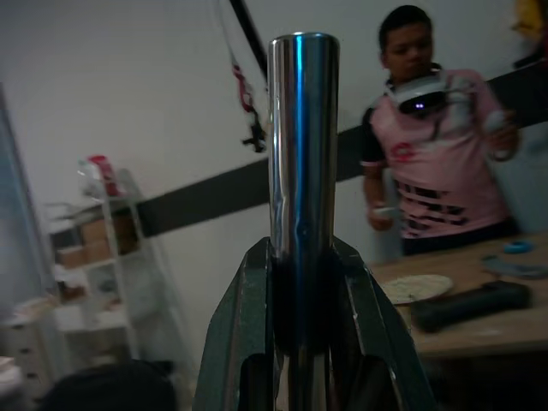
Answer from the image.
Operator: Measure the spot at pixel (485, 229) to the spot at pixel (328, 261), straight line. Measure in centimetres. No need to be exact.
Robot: 110 cm
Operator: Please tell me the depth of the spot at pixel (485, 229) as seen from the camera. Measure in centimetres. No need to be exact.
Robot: 101 cm
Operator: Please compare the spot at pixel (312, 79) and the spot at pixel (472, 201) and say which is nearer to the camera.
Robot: the spot at pixel (312, 79)
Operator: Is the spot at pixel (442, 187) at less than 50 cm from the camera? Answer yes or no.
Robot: no
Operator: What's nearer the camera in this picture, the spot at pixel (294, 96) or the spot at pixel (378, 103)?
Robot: the spot at pixel (294, 96)
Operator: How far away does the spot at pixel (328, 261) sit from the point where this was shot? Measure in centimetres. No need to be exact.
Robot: 9 cm
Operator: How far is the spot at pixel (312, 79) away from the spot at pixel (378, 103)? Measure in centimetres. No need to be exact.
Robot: 112 cm
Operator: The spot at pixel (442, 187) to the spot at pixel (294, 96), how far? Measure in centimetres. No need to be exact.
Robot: 106 cm
